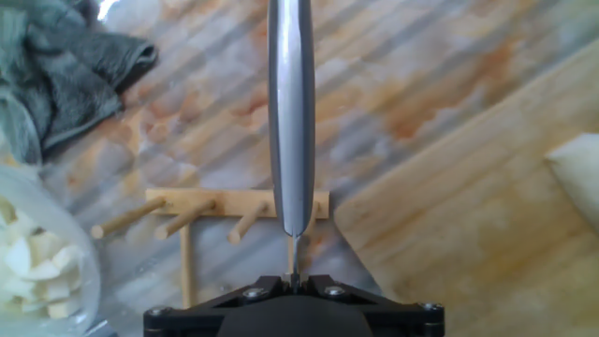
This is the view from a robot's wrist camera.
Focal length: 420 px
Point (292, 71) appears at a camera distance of 140 millimetres.
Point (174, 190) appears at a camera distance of 371 millimetres.
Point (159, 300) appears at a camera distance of 390 millimetres.
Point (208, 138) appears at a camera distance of 367 millimetres.
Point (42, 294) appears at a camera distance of 358 millimetres.
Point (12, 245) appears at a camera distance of 354 millimetres.
